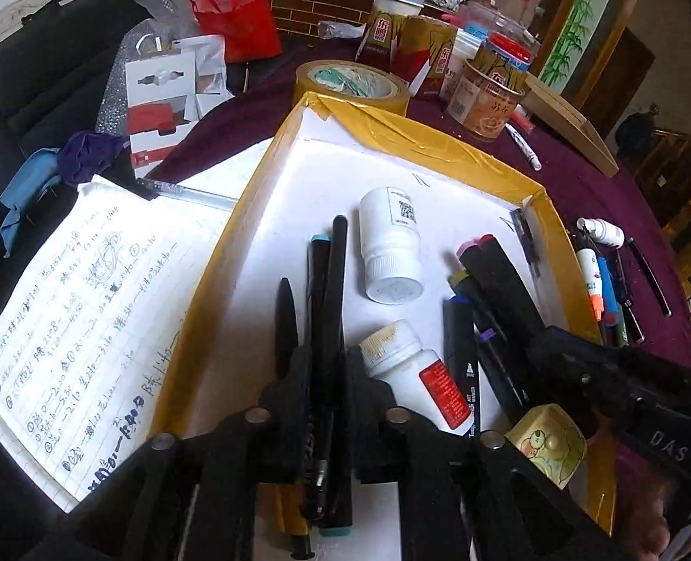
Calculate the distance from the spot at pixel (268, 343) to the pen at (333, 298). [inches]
approx. 1.4 inches
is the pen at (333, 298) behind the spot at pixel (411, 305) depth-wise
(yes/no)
no
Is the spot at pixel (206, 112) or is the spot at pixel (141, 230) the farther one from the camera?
the spot at pixel (206, 112)
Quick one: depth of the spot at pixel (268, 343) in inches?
approx. 5.3 inches
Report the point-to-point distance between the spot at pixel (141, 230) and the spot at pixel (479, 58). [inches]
approx. 14.6 inches
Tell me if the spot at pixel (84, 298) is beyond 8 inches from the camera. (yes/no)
no
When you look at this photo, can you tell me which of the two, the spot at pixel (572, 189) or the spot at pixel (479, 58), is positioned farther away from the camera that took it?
the spot at pixel (572, 189)
